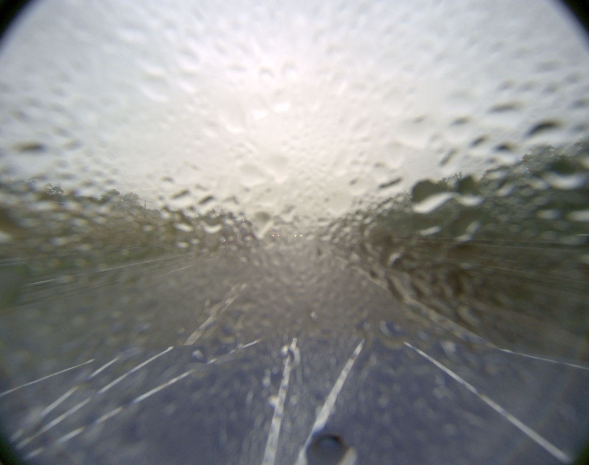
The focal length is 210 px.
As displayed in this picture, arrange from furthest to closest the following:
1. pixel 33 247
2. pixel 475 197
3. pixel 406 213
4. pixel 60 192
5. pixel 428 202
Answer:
pixel 60 192
pixel 406 213
pixel 428 202
pixel 475 197
pixel 33 247

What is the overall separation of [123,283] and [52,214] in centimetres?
1824

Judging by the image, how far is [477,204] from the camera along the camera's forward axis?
33247 mm

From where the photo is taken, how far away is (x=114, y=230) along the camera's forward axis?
20.5m

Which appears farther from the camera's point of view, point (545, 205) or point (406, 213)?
point (406, 213)

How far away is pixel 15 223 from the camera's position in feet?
45.7

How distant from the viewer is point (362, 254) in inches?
538

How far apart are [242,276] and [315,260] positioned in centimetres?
449

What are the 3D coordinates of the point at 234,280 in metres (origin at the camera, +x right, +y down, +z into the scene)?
(-2.19, 1.64, 7.41)

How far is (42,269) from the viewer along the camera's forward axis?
1010cm

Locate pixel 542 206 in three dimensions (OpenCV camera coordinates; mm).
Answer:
(30745, -3564, 25712)

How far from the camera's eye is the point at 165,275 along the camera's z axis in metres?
8.72

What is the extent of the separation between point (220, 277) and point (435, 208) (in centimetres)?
5123

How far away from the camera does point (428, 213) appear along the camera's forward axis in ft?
150

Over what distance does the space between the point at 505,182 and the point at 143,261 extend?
43.3 m

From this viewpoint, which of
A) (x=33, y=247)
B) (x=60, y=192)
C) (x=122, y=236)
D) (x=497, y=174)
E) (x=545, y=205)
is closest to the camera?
(x=33, y=247)

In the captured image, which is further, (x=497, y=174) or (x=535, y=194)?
(x=497, y=174)

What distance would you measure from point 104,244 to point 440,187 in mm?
57621

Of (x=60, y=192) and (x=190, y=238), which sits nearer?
(x=190, y=238)

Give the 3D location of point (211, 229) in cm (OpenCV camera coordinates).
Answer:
(-1775, -107, 4362)

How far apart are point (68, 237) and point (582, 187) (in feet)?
164

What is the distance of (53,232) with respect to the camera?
14978 mm

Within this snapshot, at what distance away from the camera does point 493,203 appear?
31.4 meters
